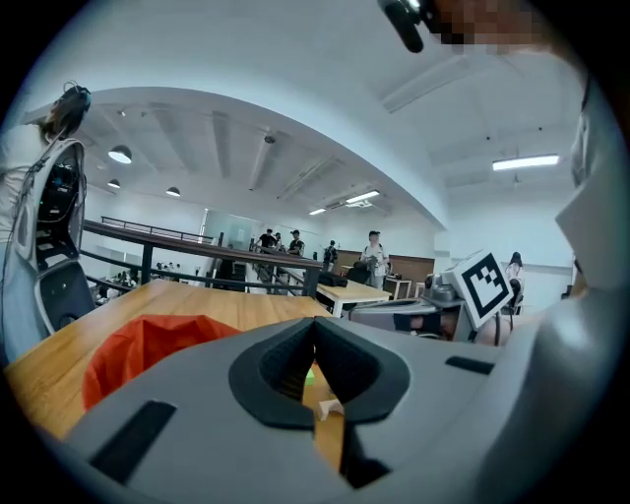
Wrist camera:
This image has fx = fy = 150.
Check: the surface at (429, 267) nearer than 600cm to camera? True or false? True.
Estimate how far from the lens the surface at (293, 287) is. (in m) Around 1.168m.
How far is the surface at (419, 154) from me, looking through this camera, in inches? Around 81.8in.
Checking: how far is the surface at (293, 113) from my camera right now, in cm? Around 101.7cm.
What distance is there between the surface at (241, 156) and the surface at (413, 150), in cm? Around 423.2cm.
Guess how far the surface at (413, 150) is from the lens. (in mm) Around 1977mm.
